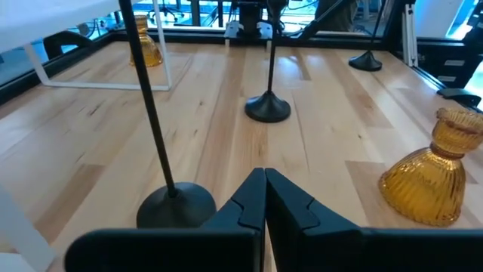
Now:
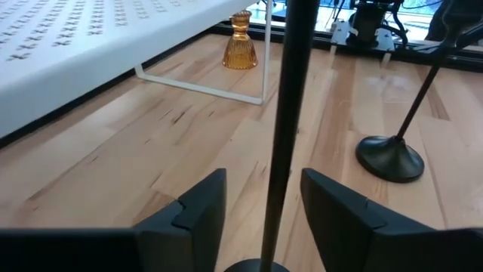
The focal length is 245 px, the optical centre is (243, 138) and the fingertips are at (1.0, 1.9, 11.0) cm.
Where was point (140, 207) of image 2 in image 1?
[69, 177]
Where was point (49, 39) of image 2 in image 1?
out of view
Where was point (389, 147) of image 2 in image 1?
[265, 99]
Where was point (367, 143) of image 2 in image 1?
[252, 100]
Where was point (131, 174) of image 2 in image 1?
[55, 158]
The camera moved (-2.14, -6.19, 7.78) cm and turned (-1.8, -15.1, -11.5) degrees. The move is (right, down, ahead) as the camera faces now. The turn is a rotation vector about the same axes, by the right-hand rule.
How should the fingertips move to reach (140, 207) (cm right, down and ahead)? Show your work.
Same point in image 1: (69, 177)
Lens distortion: small
Without the rotation = (69, 177) rotated by (1.8, 15.1, 11.5) degrees = (150, 140)
Parallax in y = 140 - 207 = -67 px
Pixels from centre = 140 - 138 = 2 px
Depth = (focal length × move down - pixels from centre × move ahead) / parallax = (245 × (-6.19) - 2 × 7.78) / (-67) = (-1516.55 - 15.56) / (-67) = -1532.11 / (-67) = 22.9 cm
Right of the camera = (x - centre x) × depth / focal length = (140 - 243) × 22.9 / 245 = -9.6 cm
Down from the camera = (y - centre y) × depth / focal length = (207 - 138) × 22.9 / 245 = 6.4 cm
From the fingertips = (right, down, depth) - fingertips = (-9.6, 6.4, 22.9) - (1.0, 1.9, 11.0) = (-10.6, 4.5, 11.9) cm
If I closed now, would that point be between the fingertips? no
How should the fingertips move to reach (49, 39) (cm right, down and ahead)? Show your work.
Same point in image 1: out of view, so can't triangulate
Depth by eye ≈ 10.3 cm
Right of the camera = (x - centre x) × depth / focal length = (49 - 243) × 10.3 / 245 = -8.2 cm
Down from the camera = (y - centre y) × depth / focal length = (39 - 138) × 10.3 / 245 = -4.2 cm
From the fingertips = (right, down, depth) - fingertips = (-8.2, -4.2, 10.3) - (1.0, 1.9, 11.0) = (-9.2, -6.1, -0.7) cm
If I closed now, would that point be between the fingertips? no
